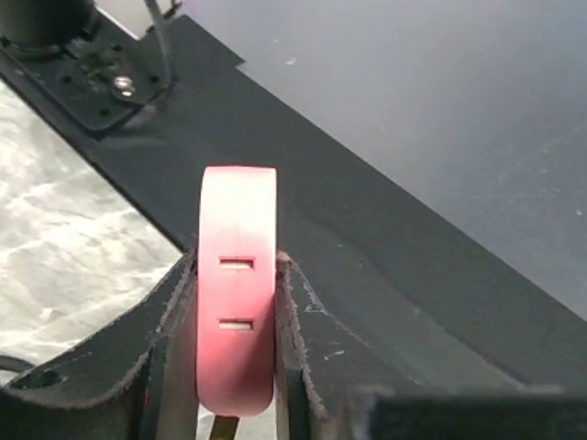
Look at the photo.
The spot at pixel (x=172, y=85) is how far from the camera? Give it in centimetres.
39.5cm

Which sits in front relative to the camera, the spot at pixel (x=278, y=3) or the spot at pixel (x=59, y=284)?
the spot at pixel (x=59, y=284)

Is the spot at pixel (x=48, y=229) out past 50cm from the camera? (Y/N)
N

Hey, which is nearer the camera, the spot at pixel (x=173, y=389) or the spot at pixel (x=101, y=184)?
the spot at pixel (x=173, y=389)

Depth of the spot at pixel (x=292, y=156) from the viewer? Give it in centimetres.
36.9cm

